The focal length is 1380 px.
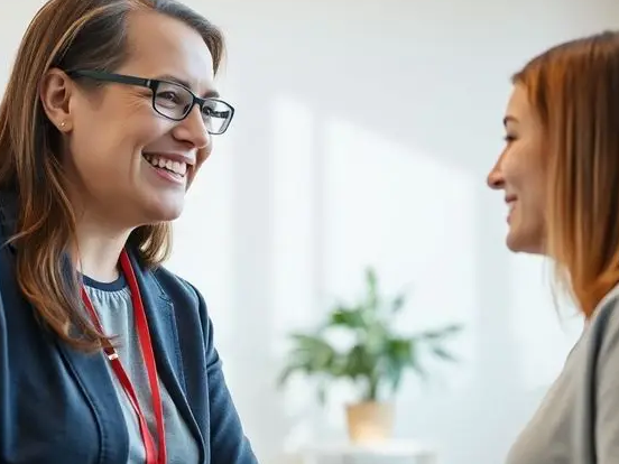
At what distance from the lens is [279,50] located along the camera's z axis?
16.5ft

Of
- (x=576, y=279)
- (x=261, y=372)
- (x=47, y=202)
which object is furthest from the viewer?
(x=261, y=372)

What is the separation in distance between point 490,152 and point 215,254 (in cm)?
108

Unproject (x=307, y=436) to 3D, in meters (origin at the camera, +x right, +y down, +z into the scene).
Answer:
(-0.01, 0.72, 4.86)

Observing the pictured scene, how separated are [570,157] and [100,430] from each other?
62 centimetres

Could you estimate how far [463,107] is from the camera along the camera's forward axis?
5089 mm

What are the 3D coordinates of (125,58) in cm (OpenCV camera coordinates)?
(-24, -23, 179)

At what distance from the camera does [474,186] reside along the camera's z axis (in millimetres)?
5069

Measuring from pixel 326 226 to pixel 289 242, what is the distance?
0.15 meters

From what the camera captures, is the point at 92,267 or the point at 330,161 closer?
the point at 92,267

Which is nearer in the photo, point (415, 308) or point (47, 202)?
point (47, 202)

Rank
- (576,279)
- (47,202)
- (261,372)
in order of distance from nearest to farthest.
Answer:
(576,279)
(47,202)
(261,372)

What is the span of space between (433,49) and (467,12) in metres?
0.19

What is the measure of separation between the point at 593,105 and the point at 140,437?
0.67m

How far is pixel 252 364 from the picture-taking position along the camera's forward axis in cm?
489

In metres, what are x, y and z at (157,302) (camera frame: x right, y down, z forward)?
(-0.20, 0.09, 1.85)

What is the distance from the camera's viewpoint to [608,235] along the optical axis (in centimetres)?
134

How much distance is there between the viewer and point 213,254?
16.2 ft

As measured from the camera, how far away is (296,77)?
5.03 metres

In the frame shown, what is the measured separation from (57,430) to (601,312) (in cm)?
63

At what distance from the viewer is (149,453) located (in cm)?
165

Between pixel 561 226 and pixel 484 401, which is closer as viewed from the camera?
pixel 561 226

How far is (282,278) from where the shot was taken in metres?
4.95
